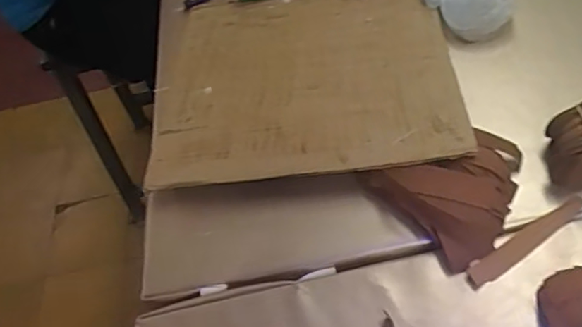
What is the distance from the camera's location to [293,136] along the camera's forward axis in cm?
53.3

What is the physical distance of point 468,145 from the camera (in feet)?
1.57

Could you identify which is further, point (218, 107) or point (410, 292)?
point (218, 107)

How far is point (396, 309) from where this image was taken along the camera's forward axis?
44.3cm

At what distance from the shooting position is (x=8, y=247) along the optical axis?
138.0cm

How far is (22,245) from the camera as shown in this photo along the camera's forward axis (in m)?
1.38

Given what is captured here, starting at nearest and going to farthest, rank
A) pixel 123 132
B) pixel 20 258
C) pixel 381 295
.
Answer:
pixel 381 295 → pixel 20 258 → pixel 123 132

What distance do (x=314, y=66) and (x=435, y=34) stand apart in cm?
13.4

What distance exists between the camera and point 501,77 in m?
0.55

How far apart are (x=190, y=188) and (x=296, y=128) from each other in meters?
0.11

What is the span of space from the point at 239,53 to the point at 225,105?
0.263ft

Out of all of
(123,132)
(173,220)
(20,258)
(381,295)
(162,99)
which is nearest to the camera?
(381,295)

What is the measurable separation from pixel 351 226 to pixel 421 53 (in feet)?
0.65

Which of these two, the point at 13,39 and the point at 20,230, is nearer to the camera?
the point at 20,230

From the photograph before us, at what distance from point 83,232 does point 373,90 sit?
1.03 metres

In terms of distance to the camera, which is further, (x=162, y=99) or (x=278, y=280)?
(x=162, y=99)

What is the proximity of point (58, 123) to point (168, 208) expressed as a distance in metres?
1.12

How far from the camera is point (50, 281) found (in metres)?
1.31

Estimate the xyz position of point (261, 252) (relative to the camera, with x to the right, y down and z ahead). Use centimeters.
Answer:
(-2.6, 8.0, 51.2)

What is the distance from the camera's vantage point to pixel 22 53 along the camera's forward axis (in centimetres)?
162.9

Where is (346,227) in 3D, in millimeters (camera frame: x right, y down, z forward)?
(50, 58, 503)

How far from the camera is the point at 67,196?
144.4cm

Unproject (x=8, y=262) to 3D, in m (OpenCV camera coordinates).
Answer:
(-0.649, 0.227, 1.356)
